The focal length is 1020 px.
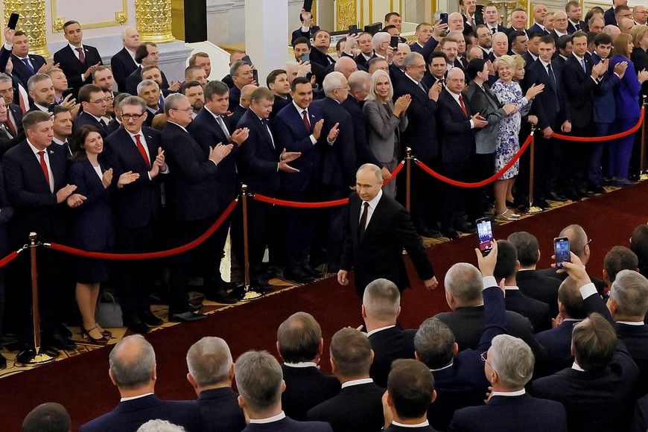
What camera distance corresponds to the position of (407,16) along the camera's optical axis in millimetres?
21344

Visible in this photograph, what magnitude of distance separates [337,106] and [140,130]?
78.7 inches

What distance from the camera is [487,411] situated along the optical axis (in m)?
4.70

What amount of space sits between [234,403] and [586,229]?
642cm

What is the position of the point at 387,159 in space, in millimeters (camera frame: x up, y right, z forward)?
(527, 597, 9539)

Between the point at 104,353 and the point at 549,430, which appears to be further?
the point at 104,353

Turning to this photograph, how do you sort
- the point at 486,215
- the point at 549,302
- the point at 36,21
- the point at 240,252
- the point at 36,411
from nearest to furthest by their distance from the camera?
the point at 36,411, the point at 549,302, the point at 240,252, the point at 486,215, the point at 36,21

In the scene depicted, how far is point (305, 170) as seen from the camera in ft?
29.6

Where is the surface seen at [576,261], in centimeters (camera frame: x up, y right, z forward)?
(-26, 142, 574)

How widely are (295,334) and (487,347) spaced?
104cm

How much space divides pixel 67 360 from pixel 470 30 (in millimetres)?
8480

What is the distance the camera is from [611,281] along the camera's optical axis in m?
6.43

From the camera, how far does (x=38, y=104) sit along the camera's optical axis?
8508 millimetres

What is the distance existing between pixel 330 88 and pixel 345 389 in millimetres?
4606

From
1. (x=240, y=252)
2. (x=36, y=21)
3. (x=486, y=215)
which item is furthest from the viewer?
(x=36, y=21)

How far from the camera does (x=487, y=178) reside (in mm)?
10586

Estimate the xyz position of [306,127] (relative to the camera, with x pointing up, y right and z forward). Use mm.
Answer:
(777, -154, 8961)

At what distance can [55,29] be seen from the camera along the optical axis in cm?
1372

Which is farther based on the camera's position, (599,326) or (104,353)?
(104,353)

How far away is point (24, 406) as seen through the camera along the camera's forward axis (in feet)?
22.4

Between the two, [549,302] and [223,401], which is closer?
[223,401]

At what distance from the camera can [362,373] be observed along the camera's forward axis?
495 centimetres

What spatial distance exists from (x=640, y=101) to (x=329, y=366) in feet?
21.4
